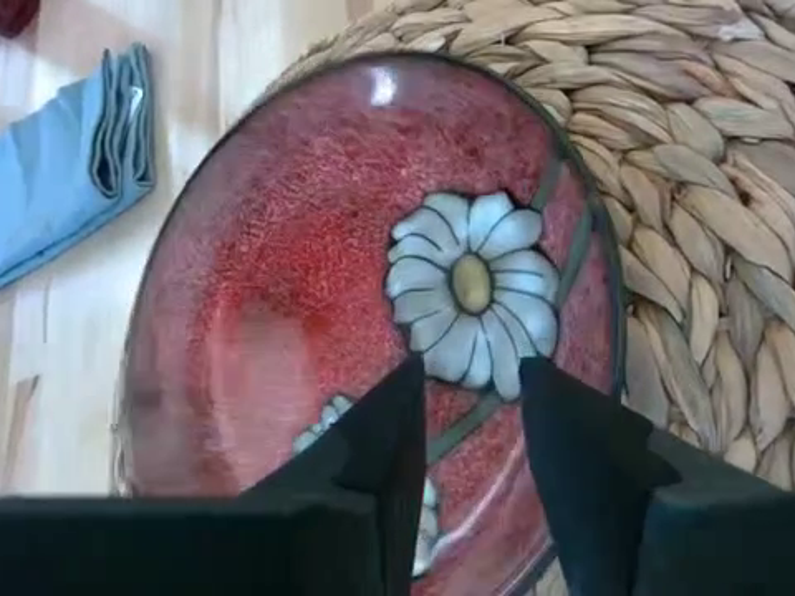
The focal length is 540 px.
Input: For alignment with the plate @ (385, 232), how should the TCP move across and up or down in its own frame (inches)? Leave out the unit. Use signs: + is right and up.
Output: (-1.0, 0.4)
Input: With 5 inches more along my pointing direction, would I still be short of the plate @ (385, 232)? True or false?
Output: False.
